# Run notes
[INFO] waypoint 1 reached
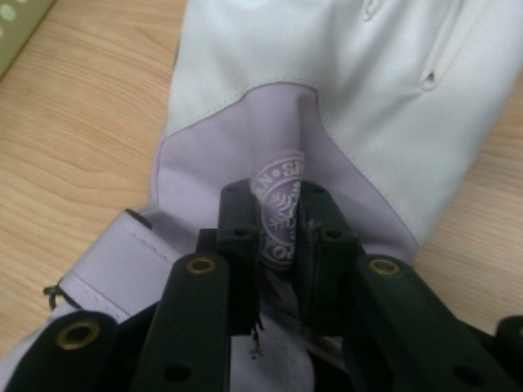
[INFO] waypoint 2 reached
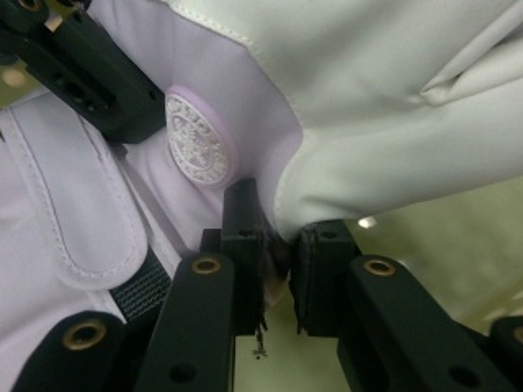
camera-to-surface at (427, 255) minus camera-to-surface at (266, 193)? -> Estimated 0.082 meters.
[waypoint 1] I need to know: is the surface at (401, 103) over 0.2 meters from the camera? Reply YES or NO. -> NO.
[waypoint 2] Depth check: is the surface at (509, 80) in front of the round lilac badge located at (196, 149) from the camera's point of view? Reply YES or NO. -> YES.
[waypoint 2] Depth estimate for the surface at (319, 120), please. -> I'd estimate 0.080 meters.
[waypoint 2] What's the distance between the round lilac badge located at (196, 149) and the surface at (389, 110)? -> It's about 0.045 meters.
